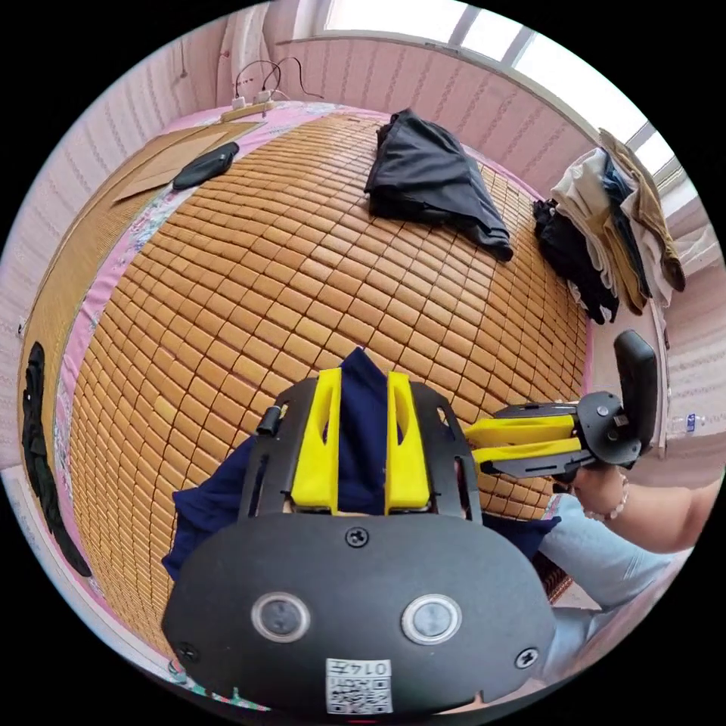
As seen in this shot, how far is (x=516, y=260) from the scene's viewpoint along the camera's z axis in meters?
0.41

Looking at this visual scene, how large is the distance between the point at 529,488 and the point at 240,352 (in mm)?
601

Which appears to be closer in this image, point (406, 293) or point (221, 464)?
point (221, 464)

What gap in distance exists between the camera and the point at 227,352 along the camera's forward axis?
28.3 centimetres

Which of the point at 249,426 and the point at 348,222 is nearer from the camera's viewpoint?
the point at 249,426

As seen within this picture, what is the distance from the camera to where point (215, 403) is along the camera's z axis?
269 mm

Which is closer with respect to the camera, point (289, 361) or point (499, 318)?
point (289, 361)

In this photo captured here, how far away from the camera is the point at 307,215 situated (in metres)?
0.34

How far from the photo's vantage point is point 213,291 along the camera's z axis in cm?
29.3

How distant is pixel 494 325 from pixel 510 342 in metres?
0.05

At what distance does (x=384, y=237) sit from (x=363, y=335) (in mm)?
206

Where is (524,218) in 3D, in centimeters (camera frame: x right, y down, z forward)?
(51.7, -49.0, 46.5)

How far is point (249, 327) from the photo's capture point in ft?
0.97

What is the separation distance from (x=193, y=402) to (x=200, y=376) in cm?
4.1

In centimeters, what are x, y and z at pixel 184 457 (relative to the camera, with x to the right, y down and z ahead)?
(-28.4, 13.7, 24.5)

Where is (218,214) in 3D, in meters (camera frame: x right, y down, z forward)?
(-0.315, -0.334, 0.316)

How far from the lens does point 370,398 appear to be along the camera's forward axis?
11.98 inches

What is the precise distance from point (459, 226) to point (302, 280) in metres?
0.35

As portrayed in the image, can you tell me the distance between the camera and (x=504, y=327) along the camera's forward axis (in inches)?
14.43

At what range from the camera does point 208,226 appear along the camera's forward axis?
0.31m

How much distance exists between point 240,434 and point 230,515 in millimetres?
131
